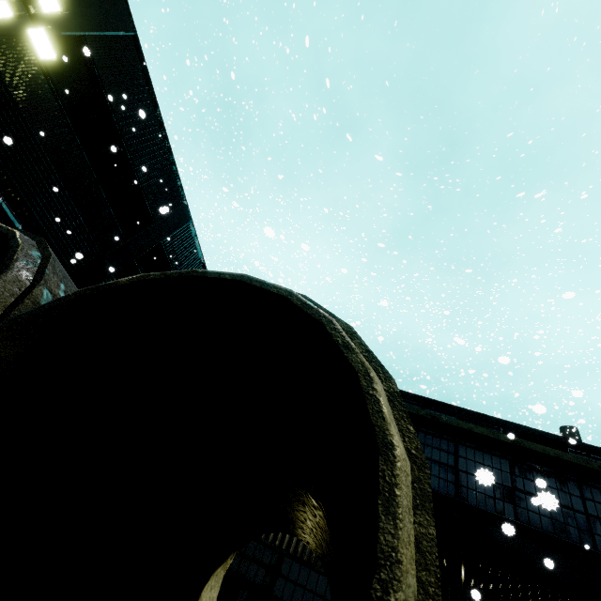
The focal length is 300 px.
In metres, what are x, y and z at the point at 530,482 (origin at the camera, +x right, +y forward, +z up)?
(5.55, 7.27, -4.40)

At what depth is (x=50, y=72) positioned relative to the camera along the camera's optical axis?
32.3ft

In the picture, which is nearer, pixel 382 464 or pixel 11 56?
pixel 382 464

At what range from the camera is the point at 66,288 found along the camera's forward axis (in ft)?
6.98

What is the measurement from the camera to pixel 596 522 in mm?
6625

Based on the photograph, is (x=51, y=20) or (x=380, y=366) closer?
(x=380, y=366)

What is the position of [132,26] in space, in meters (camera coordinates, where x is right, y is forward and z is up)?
(-6.60, 11.84, 10.78)

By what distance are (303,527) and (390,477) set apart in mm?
4472

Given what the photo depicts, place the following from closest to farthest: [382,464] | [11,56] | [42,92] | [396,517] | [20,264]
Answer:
[396,517] → [382,464] → [20,264] → [11,56] → [42,92]

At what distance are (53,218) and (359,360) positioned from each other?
13690mm

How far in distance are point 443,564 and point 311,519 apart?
452cm

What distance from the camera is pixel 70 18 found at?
991cm

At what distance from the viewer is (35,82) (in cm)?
955

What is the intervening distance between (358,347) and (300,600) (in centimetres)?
728

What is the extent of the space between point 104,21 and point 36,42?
14.0 feet

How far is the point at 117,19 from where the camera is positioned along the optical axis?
11.3 metres

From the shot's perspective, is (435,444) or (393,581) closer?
(393,581)

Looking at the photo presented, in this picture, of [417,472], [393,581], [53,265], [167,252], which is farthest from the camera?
[167,252]

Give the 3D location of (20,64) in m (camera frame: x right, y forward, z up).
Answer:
(-8.52, 9.13, 7.18)

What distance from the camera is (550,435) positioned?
10875mm

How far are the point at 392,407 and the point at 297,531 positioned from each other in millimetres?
4888

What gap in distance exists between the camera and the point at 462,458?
305 inches

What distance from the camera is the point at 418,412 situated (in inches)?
332
